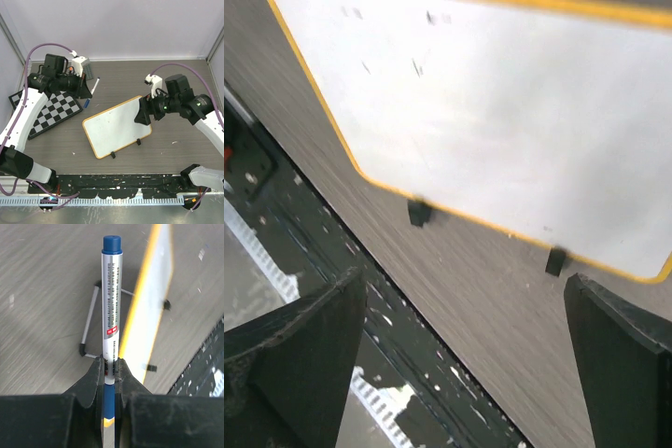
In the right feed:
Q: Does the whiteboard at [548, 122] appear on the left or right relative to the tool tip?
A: right
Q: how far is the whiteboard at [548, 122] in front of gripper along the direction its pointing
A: 4.6 inches
